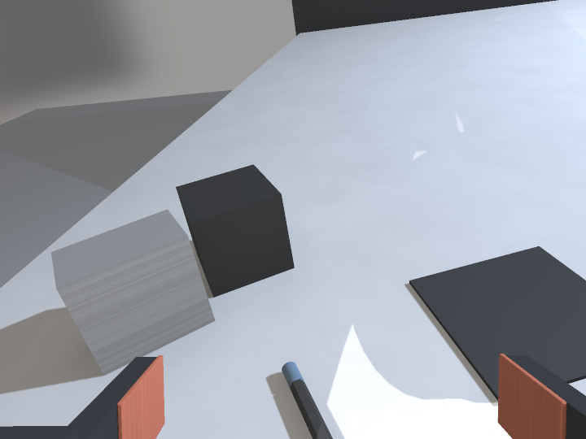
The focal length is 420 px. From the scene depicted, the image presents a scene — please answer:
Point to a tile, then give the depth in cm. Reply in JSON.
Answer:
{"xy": [512, 312], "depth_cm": 21.8}

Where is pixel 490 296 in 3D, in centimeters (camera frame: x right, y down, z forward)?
(10.7, 4.2, 23.0)

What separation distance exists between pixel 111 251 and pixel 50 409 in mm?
83

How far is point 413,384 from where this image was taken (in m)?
0.19

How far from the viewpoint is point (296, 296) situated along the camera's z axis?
0.841 feet

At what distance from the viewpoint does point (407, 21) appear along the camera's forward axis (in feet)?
3.81

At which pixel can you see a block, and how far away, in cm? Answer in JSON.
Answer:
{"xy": [133, 289], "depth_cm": 21.3}

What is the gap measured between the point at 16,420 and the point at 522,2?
1352 millimetres

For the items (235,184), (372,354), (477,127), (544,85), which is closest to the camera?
(372,354)

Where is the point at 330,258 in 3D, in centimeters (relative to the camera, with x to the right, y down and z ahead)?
(2.5, 2.6, 28.4)

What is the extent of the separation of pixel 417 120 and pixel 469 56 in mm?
320

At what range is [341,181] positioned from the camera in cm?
38.0

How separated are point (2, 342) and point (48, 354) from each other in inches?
1.57

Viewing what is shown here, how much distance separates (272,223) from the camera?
0.26 meters

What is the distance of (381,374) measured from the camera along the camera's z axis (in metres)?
0.20

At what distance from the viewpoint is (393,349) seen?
0.695ft

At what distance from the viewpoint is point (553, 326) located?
0.21m

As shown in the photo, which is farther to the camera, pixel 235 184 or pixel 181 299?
pixel 235 184

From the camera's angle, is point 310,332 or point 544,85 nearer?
point 310,332
